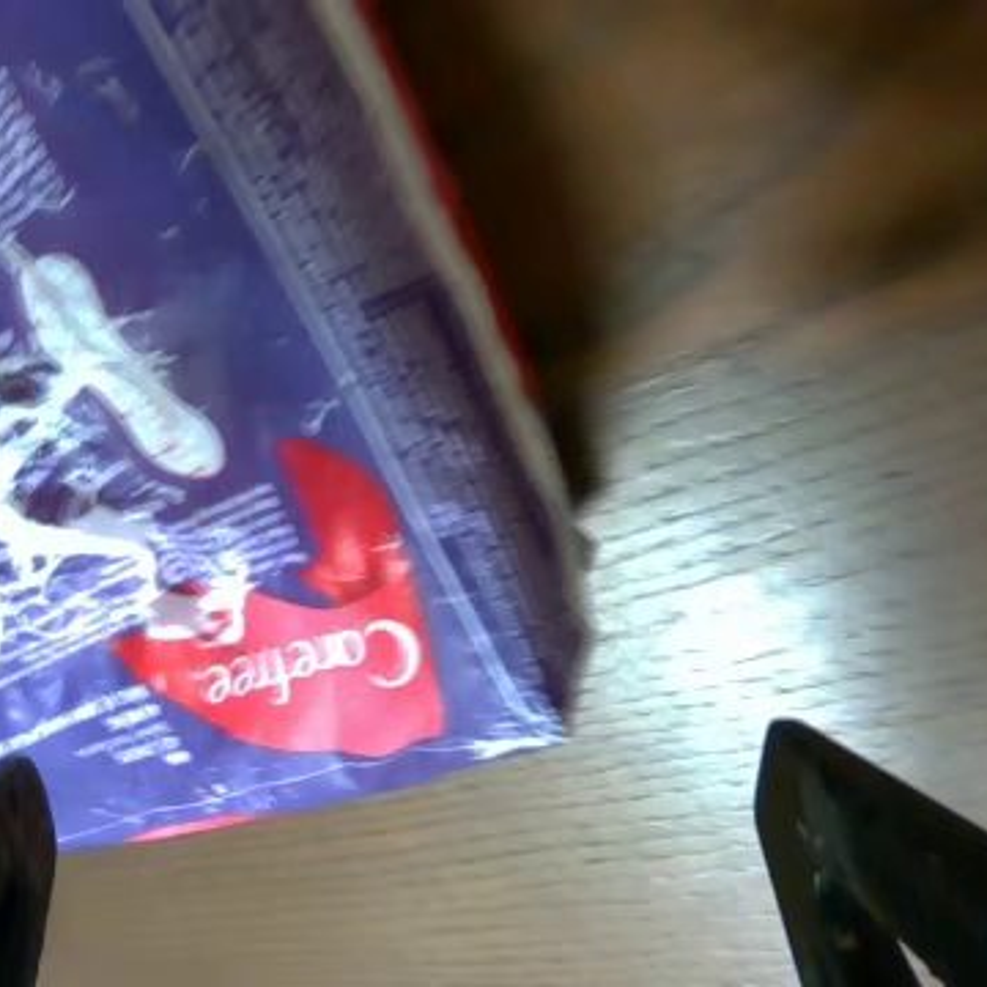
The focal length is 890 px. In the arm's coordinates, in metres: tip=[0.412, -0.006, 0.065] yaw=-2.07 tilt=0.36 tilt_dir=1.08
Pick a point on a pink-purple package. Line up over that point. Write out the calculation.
Pink-purple package: at (72, 324)
Going straight down, the gripper lands at: (434, 705)
Offset right in the image ~ -0.047 m
Offset up in the image ~ 0.044 m
Image right, in the arm's axes = (cos(yaw), sin(yaw)) = (cos(-2.07), sin(-2.07)) = (-0.479, -0.878)
Image up, in the arm's axes = (-sin(yaw), cos(yaw)) = (0.878, -0.479)
Move = offset right * image right + offset up * image up = -0.047 * (-0.479, -0.878) + 0.044 * (0.878, -0.479) = (0.061, 0.020) m
New position = tip + move = (0.412, -0.006) + (0.061, 0.020) = (0.473, 0.014) m
Distance to move = sqrt(0.061**2 + 0.020**2) = 0.064 m
Lined up to begin with (within 0.02 m)? 0.064 >= 0.02, so no
